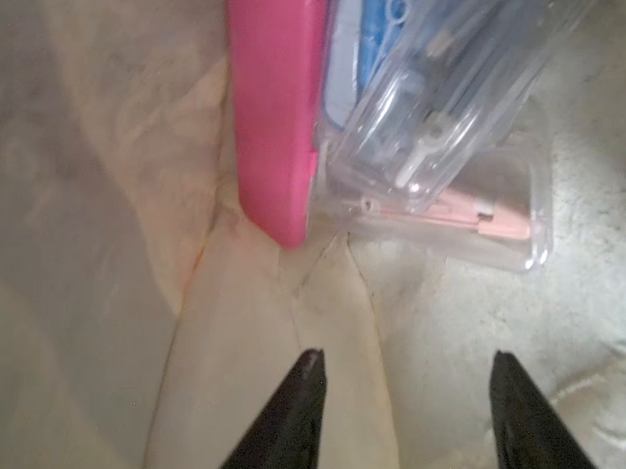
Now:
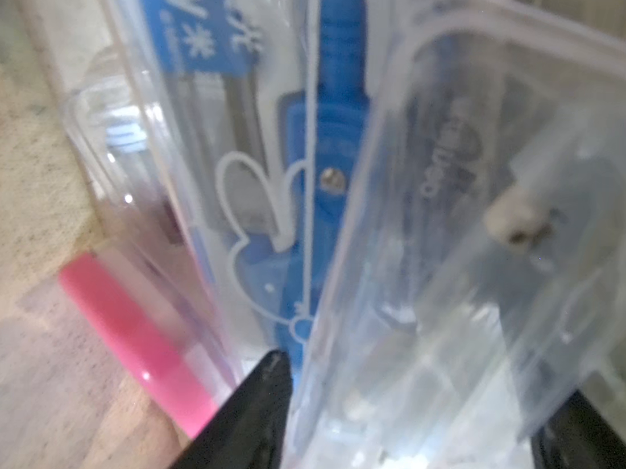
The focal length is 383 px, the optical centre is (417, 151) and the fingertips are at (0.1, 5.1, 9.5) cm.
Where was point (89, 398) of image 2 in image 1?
[201, 53]
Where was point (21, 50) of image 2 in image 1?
out of view
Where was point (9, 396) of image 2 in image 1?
[174, 3]
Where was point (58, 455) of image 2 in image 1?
[175, 76]
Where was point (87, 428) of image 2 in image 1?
[192, 72]
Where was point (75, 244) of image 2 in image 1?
out of view
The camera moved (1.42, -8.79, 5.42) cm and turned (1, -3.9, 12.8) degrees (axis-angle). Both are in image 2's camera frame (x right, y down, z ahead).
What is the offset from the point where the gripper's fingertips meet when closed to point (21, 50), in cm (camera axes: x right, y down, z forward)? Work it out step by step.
Same point in image 1: out of view, so can't triangulate
Depth ≈ 9.3 cm
Right of the camera ≈ -9.6 cm
Down from the camera ≈ -2.3 cm
From the fingertips = (right, down, depth) - fingertips = (-9.6, -2.3, 9.3) - (0.1, 5.1, 9.5) = (-9.7, -7.4, -0.2) cm
If I closed now, would that point be between the fingertips? no
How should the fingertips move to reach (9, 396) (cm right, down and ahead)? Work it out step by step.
Same point in image 1: (174, 3)
Lens distortion: small, but non-square pixels can throw off triangulation
Depth ≈ 10.8 cm
Right of the camera ≈ -11.5 cm
Down from the camera ≈ 6.5 cm
From the fingertips = (right, down, depth) - fingertips = (-11.5, 6.5, 10.8) - (0.1, 5.1, 9.5) = (-11.6, 1.4, 1.3) cm
If I closed now, would that point be between the fingertips? no
